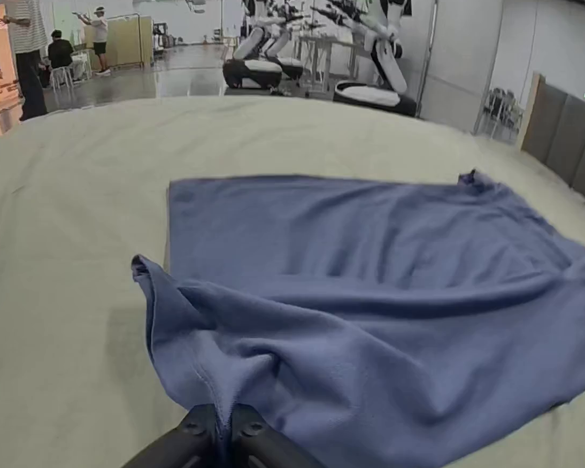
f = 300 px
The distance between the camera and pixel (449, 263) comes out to 287 mm.
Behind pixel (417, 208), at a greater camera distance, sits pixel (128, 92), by 3201 mm.
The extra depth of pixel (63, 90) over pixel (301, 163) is 3702 mm.
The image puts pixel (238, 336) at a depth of 176 mm.
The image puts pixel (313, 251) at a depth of 266 mm.
